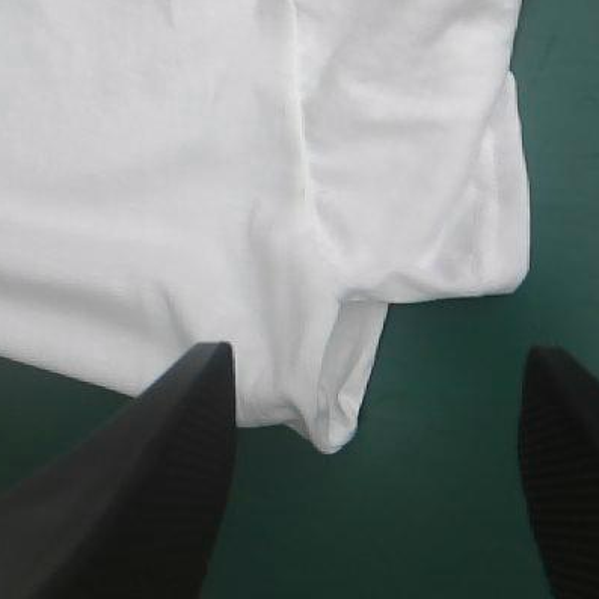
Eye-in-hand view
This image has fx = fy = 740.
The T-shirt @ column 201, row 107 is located 0.20 m from the end effector's fingertips.
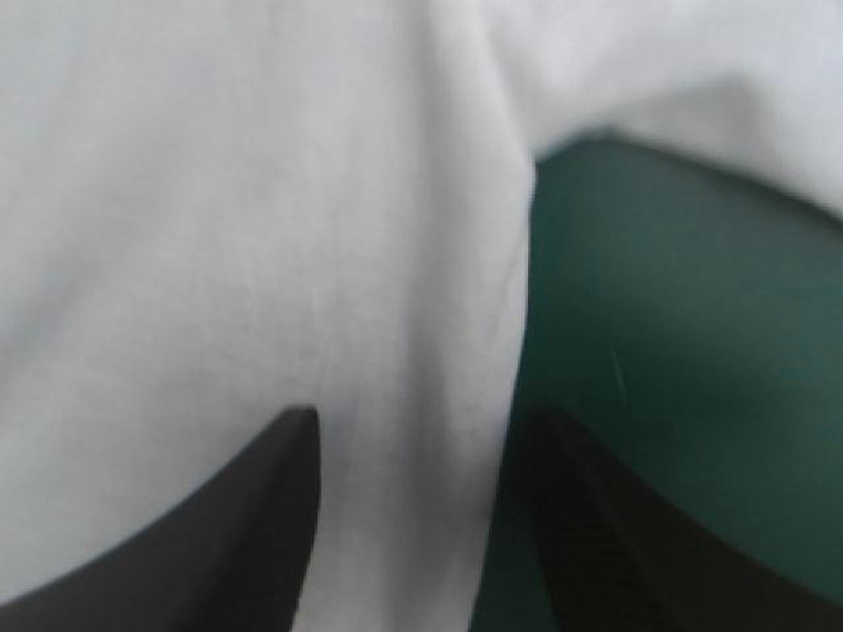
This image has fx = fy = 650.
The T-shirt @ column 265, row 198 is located 0.06 m from the end effector's fingertips.
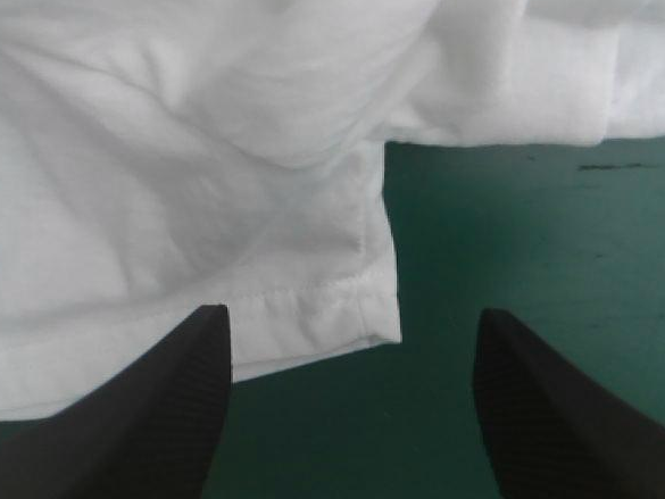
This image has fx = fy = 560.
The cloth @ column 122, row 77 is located 0.09 m from the end effector's fingertips.
